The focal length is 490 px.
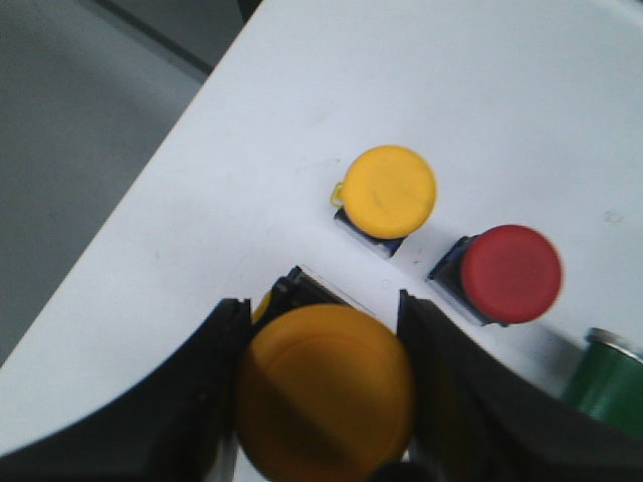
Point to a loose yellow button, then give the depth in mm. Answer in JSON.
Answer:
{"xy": [388, 191], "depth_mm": 196}

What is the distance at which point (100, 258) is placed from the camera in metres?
0.271

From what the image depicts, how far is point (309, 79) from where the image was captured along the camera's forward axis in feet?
0.935

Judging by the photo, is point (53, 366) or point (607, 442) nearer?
point (607, 442)

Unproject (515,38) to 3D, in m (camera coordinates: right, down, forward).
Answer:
(0.111, -0.103, 0.284)

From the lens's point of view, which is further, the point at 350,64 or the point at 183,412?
the point at 350,64

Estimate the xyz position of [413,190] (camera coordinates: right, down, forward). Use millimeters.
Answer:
(36, -11, 196)

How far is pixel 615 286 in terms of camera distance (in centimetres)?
26.0

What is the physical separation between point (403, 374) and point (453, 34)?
23.5cm

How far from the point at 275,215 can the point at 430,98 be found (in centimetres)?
11.0

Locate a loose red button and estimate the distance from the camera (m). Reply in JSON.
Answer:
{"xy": [512, 272], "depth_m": 0.188}

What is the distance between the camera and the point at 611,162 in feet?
0.890

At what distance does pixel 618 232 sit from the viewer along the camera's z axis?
26.5 centimetres

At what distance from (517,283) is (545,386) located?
0.097 meters

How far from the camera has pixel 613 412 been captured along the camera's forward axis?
18.5cm

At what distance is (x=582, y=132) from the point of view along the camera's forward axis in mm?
274

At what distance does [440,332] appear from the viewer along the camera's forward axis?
10.4 centimetres

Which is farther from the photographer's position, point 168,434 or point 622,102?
point 622,102

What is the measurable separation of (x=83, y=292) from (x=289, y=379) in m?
0.205
